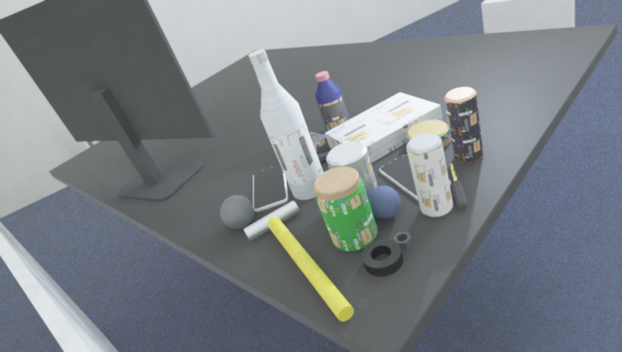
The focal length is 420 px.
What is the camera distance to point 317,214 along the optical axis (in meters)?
0.80

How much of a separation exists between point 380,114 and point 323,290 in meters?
0.50

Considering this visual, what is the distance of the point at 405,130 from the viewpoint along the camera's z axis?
0.90 m

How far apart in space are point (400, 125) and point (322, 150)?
197 millimetres

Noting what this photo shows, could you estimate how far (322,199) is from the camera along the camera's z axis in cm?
64.3

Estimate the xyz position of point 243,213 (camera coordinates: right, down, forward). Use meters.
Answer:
(-0.129, 0.071, 0.805)

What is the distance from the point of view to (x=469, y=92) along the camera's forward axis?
0.72 meters

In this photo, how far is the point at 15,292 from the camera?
2.30m

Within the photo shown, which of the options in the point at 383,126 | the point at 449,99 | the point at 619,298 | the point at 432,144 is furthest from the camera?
the point at 619,298

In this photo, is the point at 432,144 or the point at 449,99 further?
the point at 449,99

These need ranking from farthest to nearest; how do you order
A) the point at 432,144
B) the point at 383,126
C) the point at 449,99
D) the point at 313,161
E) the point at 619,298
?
the point at 619,298 > the point at 383,126 > the point at 313,161 > the point at 449,99 > the point at 432,144

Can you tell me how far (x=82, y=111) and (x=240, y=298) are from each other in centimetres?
94.9

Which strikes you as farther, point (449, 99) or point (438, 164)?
point (449, 99)

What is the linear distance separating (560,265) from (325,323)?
43.95 inches

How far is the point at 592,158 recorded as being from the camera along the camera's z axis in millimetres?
1728

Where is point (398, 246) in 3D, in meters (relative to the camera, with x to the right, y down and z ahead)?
(0.133, 0.107, 0.635)

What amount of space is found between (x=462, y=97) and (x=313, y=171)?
30.5 centimetres

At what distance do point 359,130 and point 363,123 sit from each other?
33mm

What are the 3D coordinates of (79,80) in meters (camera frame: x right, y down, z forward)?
(-0.574, -0.238, 1.035)

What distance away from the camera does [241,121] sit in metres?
1.34

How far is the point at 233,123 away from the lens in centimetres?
134.3

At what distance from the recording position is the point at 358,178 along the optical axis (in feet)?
2.09
